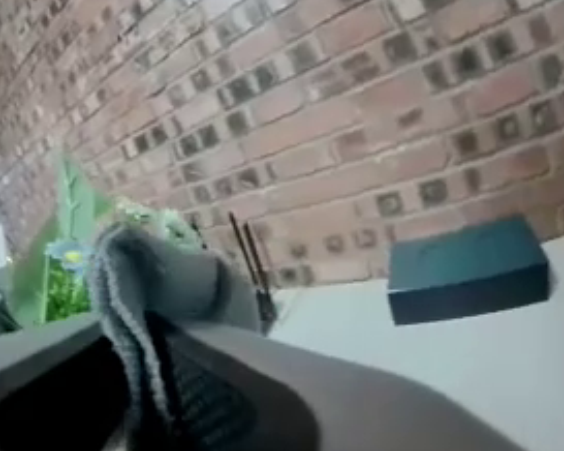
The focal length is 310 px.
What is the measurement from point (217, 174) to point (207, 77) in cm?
22.3

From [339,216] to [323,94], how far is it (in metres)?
0.23

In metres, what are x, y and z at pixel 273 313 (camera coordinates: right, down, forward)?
(-0.011, 0.172, 0.650)

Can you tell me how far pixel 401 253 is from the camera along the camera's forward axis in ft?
1.99

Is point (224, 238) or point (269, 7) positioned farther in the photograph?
point (224, 238)

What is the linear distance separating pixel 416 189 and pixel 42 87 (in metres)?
1.14

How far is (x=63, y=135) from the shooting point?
0.84m

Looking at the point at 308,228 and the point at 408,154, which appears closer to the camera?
the point at 408,154

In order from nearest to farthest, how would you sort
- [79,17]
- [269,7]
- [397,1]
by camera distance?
[397,1], [269,7], [79,17]

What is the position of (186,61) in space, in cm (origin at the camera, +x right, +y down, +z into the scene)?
(-18.6, -36.1, 60.9)

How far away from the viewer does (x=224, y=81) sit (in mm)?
609

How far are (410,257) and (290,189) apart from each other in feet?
0.84

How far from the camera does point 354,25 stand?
50.0cm

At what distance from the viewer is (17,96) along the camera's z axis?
2.806 ft

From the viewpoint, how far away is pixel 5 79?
0.84 meters

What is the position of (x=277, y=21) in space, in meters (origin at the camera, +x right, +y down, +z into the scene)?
(0.019, -0.368, 0.526)

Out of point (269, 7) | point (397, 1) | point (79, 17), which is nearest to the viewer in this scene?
point (397, 1)

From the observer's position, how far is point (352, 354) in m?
0.53

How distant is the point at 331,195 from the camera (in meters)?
0.65

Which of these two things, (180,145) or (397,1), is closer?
(397,1)

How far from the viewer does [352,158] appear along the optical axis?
1.979 feet

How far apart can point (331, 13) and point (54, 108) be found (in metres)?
0.91

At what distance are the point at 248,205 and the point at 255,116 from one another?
200 millimetres
